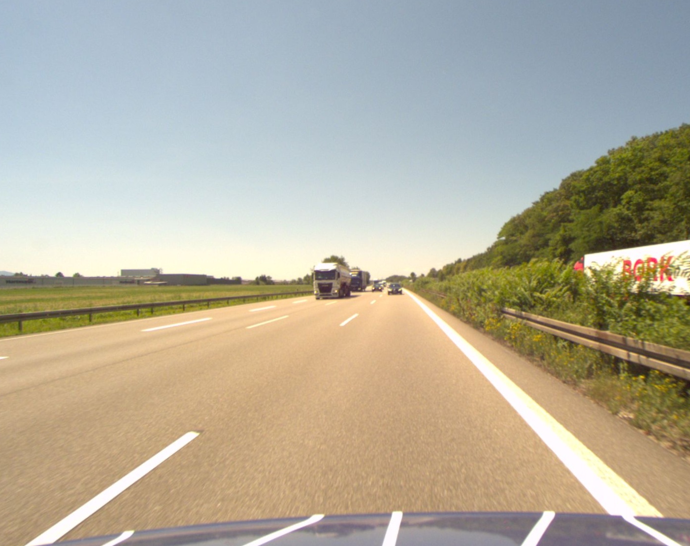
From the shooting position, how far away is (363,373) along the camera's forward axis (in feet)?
26.7

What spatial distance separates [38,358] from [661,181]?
75891 millimetres

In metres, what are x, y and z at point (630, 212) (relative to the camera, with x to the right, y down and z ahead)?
(42.71, -8.97, 62.23)

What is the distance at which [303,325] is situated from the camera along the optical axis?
1842 centimetres

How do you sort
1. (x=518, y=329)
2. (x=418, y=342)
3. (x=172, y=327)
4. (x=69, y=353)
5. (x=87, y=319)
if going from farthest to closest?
(x=87, y=319) > (x=172, y=327) > (x=69, y=353) > (x=418, y=342) > (x=518, y=329)

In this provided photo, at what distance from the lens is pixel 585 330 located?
295 inches

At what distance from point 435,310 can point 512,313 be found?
454 inches

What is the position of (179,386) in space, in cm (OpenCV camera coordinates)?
(-274, 195, 796)

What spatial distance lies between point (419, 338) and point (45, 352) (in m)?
10.4

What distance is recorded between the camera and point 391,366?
8.78 meters

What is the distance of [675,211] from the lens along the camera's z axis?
50030 mm

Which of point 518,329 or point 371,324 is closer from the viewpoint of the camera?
point 518,329

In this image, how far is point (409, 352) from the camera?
400 inches

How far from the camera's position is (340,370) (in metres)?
8.56

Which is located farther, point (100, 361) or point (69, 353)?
point (69, 353)

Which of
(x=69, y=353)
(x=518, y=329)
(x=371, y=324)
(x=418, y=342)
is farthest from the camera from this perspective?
(x=371, y=324)

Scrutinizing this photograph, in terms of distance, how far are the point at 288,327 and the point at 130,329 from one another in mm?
7154

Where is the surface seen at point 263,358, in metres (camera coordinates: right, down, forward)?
(-1.77, 1.98, 10.48)

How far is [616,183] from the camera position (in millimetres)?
67381

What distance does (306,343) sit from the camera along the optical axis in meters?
12.8

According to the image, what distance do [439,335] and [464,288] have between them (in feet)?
23.8

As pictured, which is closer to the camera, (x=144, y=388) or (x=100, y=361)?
(x=144, y=388)

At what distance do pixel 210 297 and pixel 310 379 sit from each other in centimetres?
3664
